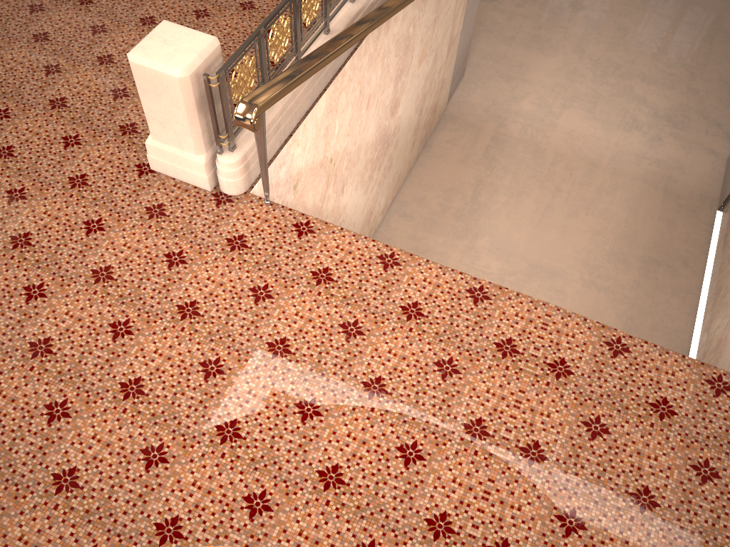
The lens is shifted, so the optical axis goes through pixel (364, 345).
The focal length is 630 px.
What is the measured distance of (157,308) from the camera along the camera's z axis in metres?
3.50

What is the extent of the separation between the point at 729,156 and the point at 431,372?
25.0 feet

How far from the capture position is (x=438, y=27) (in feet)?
22.5

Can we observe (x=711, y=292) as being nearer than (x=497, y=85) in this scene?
Yes

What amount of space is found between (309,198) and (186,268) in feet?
5.59

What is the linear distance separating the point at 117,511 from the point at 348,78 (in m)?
3.58

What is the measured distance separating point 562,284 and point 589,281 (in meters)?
0.35

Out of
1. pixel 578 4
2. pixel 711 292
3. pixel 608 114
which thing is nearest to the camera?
pixel 711 292

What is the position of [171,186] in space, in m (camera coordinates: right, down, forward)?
(-1.22, -1.00, 3.97)

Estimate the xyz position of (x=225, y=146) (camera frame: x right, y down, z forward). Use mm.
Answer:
(-849, -1214, 3825)

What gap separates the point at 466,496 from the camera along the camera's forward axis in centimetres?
304

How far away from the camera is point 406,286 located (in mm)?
3669

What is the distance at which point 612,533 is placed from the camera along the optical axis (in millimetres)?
2987

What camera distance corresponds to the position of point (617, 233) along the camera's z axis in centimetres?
797

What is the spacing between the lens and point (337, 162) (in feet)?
17.7

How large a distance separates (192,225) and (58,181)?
93 centimetres

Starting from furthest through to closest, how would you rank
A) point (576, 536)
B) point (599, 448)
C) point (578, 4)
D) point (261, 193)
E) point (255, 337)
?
1. point (578, 4)
2. point (261, 193)
3. point (255, 337)
4. point (599, 448)
5. point (576, 536)

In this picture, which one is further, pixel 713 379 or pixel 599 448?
pixel 713 379

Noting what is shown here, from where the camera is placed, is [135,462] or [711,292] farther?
[711,292]

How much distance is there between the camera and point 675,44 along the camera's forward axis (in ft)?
33.2

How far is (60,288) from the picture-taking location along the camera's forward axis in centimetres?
353

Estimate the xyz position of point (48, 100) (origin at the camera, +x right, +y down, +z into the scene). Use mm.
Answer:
(-2177, -1692, 4325)

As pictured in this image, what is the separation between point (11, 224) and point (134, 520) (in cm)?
204
